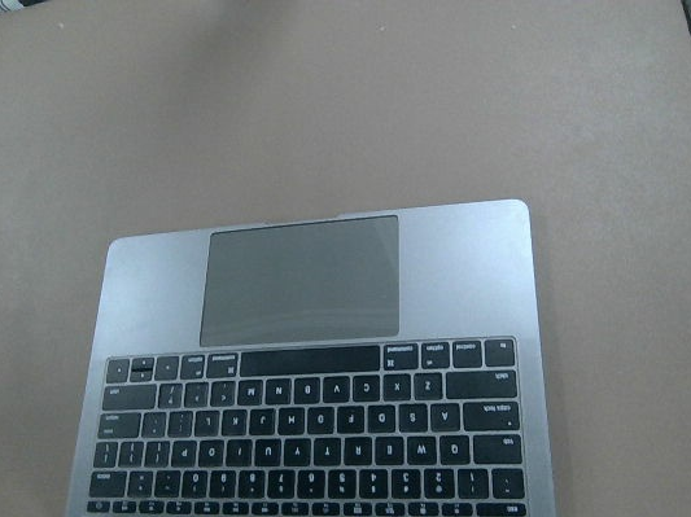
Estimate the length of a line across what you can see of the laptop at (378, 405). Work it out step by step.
True size ≈ 30.5 cm
Endpoints: (79, 432), (543, 391)
Apparent size = √((543 - 79)² + (432 - 391)²) = 466 px
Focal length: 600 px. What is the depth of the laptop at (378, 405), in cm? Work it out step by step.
Distance from the camera = focal length × true size / apparent size = 600 × 30.5 / 466 = 39.3 cm
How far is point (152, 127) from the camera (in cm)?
48.7
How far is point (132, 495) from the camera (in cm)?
38.2
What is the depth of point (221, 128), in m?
0.471
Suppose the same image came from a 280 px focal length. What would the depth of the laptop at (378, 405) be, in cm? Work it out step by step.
Distance from the camera = focal length × true size / apparent size = 280 × 30.5 / 466 = 18.3 cm
